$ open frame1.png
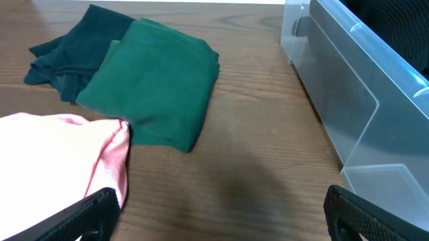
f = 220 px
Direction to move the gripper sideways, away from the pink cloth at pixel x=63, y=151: right.
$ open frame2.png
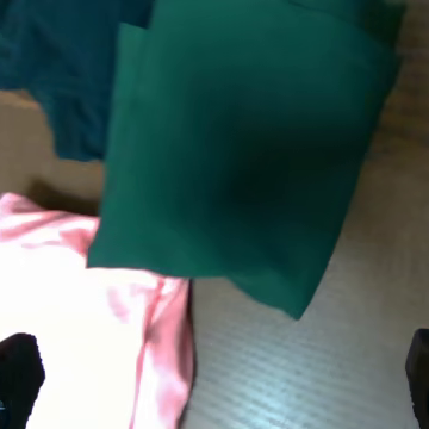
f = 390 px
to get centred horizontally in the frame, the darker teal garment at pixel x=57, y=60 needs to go right.
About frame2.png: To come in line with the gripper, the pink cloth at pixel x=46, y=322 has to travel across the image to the right.
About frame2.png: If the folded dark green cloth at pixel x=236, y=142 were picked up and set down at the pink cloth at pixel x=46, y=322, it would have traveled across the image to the left.
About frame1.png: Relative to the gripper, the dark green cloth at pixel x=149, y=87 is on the left.
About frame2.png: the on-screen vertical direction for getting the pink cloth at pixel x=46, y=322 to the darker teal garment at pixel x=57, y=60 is up
